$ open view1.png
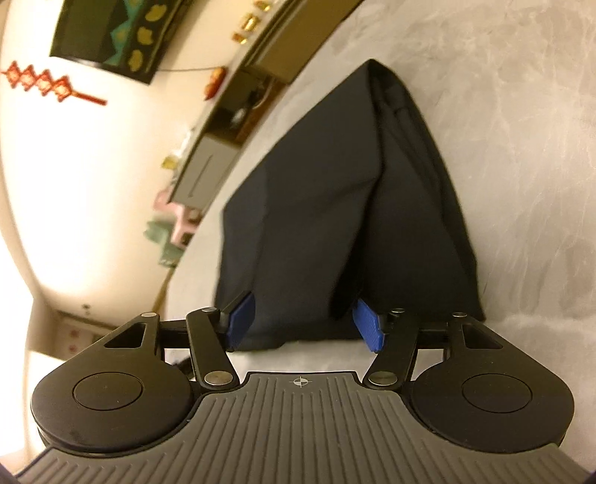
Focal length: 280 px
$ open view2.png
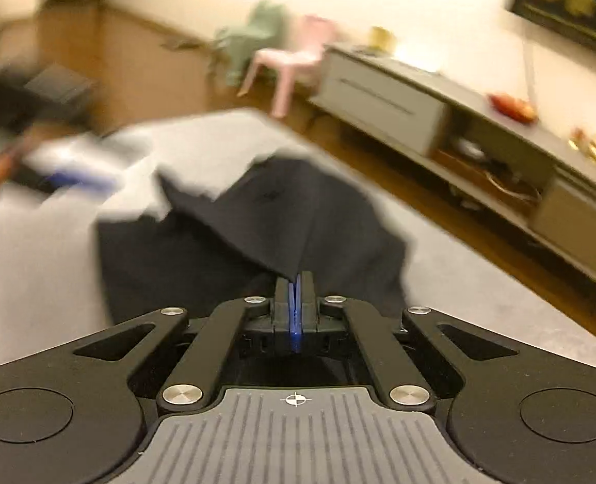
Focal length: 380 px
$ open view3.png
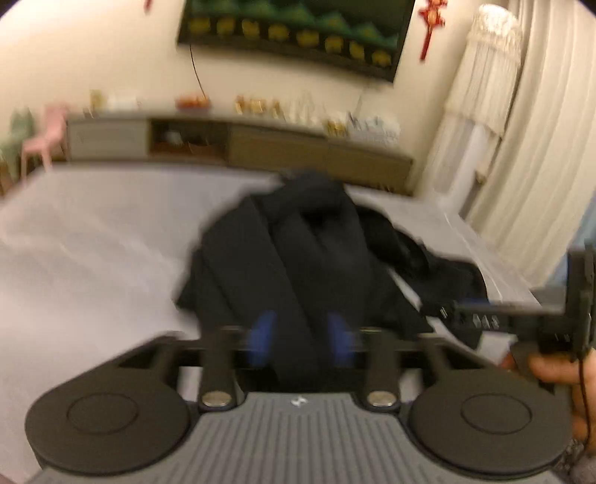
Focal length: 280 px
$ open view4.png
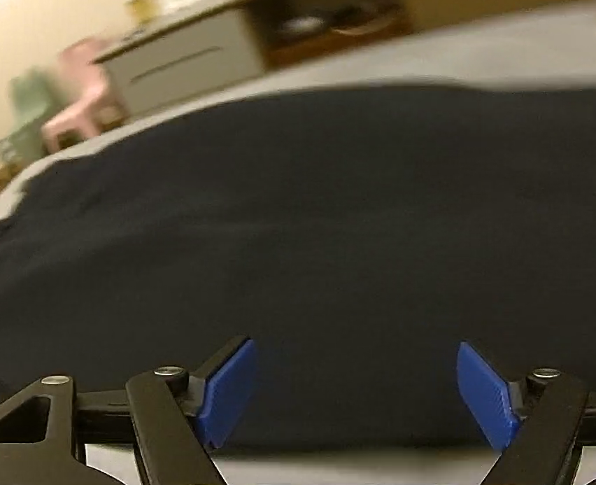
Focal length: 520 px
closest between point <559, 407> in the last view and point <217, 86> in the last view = point <559, 407> in the last view
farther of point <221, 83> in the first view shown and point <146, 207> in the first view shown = point <146, 207> in the first view shown
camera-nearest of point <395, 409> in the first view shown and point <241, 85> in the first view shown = point <395, 409> in the first view shown
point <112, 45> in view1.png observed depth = 1021 mm
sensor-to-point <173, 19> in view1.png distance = 1064 mm
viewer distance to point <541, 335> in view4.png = 190 mm
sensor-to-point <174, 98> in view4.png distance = 1833 mm
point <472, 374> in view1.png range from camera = 55 mm
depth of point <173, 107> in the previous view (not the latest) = 1454 mm
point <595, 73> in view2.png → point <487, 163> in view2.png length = 638 mm
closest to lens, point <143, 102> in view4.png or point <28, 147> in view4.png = point <143, 102> in view4.png
